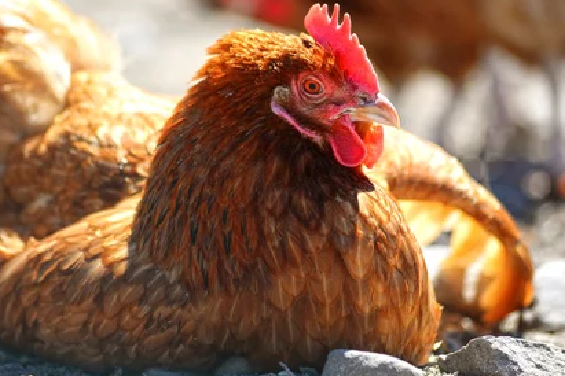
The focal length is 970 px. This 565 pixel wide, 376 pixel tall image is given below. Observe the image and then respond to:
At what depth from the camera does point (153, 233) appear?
2.87 metres

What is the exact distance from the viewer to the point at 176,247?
2804 mm

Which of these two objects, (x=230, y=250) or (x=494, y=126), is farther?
(x=494, y=126)

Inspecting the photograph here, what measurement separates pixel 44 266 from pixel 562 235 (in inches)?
109

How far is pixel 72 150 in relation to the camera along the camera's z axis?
11.2ft

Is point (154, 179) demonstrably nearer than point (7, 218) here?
Yes

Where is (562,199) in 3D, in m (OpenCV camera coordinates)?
(1.57, 0.07, 5.44)

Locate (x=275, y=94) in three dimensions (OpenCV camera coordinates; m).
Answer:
(-0.02, -0.26, 2.68)

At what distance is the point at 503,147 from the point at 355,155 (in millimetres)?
3801

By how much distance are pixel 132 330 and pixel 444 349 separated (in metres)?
1.12

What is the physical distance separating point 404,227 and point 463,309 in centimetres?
88

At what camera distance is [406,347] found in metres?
2.84

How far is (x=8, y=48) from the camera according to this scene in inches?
145

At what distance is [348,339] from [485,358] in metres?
0.43

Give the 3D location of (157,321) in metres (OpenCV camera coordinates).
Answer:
(-0.36, 0.38, 2.76)

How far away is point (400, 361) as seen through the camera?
2.69m

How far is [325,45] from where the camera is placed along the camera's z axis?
2700 mm

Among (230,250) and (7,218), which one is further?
(7,218)

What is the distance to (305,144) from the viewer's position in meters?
2.72

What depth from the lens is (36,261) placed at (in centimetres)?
307

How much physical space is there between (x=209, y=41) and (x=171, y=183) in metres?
5.56

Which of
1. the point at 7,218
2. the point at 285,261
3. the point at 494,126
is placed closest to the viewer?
the point at 285,261

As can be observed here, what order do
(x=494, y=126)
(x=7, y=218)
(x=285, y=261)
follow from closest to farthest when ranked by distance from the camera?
(x=285, y=261) → (x=7, y=218) → (x=494, y=126)
